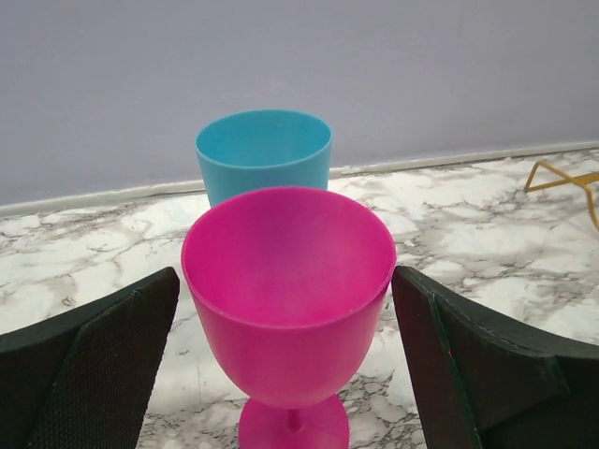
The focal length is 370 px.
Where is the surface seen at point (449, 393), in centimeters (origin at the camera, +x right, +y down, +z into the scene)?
(3.8, 4.3, 9.5)

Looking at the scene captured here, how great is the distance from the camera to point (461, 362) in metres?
0.088

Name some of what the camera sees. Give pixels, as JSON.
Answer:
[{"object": "pink wine glass", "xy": [290, 290]}]

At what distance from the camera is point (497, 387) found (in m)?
0.072

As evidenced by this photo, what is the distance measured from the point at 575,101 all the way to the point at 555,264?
1.108ft

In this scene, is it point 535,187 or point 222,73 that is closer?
point 222,73

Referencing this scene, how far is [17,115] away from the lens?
1.328 feet

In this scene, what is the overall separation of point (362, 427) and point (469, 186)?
0.356m

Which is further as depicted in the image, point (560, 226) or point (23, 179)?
point (23, 179)

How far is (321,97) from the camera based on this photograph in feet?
1.539

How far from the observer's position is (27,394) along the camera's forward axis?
0.066m

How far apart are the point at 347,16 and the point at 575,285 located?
1.215 feet

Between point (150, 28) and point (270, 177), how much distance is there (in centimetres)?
30.1

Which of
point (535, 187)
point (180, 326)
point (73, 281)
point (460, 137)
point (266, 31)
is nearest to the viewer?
point (180, 326)

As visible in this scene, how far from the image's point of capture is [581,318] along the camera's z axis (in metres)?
0.318

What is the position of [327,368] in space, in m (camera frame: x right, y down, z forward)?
(0.009, 0.050, 0.132)

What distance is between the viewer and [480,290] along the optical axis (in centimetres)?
34.3

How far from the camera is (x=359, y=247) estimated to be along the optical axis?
17.0 centimetres
